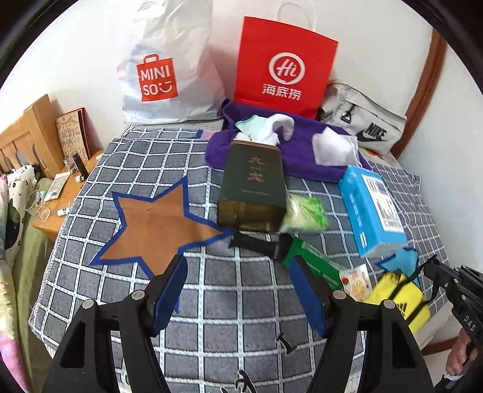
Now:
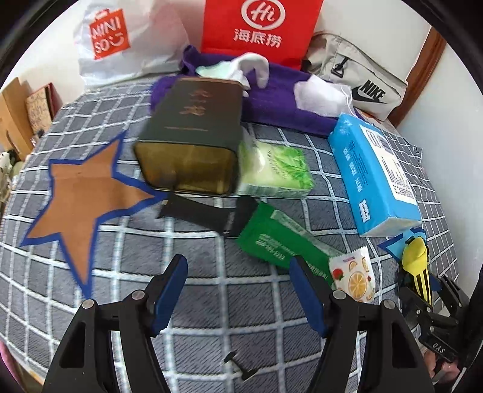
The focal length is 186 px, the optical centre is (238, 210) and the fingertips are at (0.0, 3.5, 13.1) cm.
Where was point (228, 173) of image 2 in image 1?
[274, 219]
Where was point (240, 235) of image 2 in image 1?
[284, 259]
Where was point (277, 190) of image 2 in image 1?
[306, 229]
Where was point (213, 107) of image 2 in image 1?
[268, 174]
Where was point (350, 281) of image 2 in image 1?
[353, 286]
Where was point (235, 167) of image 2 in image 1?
[281, 216]
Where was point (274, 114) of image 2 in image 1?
[300, 170]
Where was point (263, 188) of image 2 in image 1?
[297, 228]
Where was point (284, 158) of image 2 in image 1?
[309, 206]
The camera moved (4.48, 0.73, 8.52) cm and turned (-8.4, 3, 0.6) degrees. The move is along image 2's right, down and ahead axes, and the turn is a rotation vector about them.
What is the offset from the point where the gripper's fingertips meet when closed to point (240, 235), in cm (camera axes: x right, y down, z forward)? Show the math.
Same point in image 1: (284, 259)
Lens distortion: too large to triangulate
Depth ≈ 14.3 cm
Right of the camera = (x − centre x) × depth / focal length = (240 − 238) × 14.3 / 186 = 0.2 cm
Down from the camera = (y − centre y) × depth / focal length = (235 − 210) × 14.3 / 186 = 1.9 cm
From the fingertips = (right, down, depth) − fingertips = (0.2, 1.9, 14.3) − (0.0, 3.5, 13.1) = (0.2, -1.6, 1.2) cm
Between the fingers? no
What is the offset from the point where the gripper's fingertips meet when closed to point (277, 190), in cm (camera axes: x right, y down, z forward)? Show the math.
Same point in image 1: (306, 229)
Lens distortion: too large to triangulate
Depth ≈ 16.5 cm
Right of the camera = (x − centre x) × depth / focal length = (277 − 238) × 16.5 / 186 = 3.5 cm
Down from the camera = (y − centre y) × depth / focal length = (190 − 210) × 16.5 / 186 = -1.8 cm
From the fingertips = (right, down, depth) − fingertips = (3.5, -1.8, 16.5) − (0.0, 3.5, 13.1) = (3.5, -5.3, 3.4) cm
Between the fingers? no
